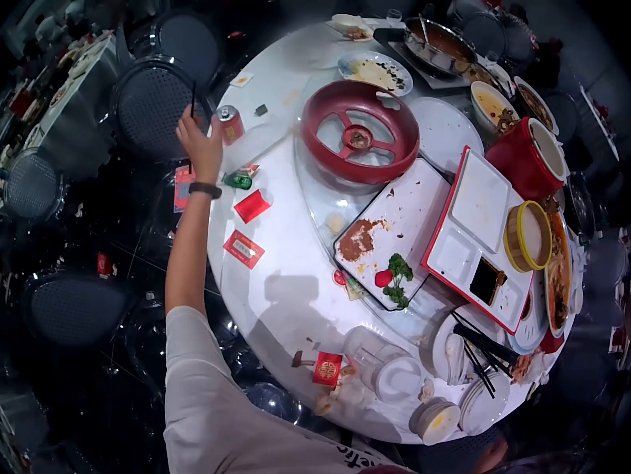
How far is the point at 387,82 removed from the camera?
2.089 ft

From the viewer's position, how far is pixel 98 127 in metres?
0.990

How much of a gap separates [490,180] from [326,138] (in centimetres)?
44.3

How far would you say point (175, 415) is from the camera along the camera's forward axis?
0.536 feet

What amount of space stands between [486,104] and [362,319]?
0.854 meters

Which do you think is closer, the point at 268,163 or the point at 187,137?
the point at 187,137

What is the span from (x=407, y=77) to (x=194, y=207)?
75.6 centimetres

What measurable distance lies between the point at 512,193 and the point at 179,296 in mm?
754

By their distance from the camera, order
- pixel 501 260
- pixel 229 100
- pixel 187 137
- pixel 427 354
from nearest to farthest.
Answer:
pixel 187 137 → pixel 501 260 → pixel 427 354 → pixel 229 100

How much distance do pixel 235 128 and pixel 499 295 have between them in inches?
29.09

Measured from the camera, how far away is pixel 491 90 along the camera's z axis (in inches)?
23.73

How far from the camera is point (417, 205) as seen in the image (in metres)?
0.548

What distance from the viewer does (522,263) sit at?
429 millimetres

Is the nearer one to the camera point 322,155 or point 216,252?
point 322,155

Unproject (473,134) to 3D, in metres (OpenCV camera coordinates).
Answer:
(0.519, -0.334, 0.612)

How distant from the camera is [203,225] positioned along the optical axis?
0.379 m

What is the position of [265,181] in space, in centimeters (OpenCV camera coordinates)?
(-12.1, -13.7, 57.7)

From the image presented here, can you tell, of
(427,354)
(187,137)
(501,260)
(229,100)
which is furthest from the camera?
(229,100)

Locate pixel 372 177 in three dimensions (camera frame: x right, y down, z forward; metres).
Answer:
(0.123, -0.125, 0.495)

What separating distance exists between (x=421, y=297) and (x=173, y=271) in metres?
0.545

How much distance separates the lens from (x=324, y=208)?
569 mm

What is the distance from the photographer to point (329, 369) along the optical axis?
0.488 metres

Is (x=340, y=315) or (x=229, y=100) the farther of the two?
(x=229, y=100)
